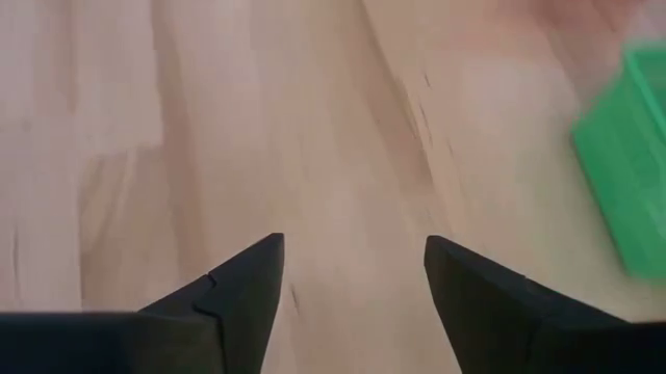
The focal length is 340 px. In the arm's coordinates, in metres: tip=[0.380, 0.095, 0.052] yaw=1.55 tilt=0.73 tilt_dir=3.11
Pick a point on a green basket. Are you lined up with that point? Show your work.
Green basket: pixel (620, 130)
Spot straight below the gripper: (349, 271)
Error right in the image ~ 0.129 m
Error up in the image ~ 0.063 m
Image right, in the arm's axes = (cos(yaw), sin(yaw)) = (cos(1.55), sin(1.55)) = (0.021, 1.000)
Image up, in the arm's axes = (-sin(yaw), cos(yaw)) = (-1.000, 0.021)
Move = error right * image right + error up * image up = 0.129 * (0.021, 1.000) + 0.063 * (-1.000, 0.021) = (-0.060, 0.130) m
New position = tip + move = (0.380, 0.095) + (-0.060, 0.130) = (0.320, 0.225) m
Distance to move = sqrt((-0.060)**2 + 0.130**2) = 0.143 m
Lined up (within 0.02 m)? 0.143 >= 0.02, so no
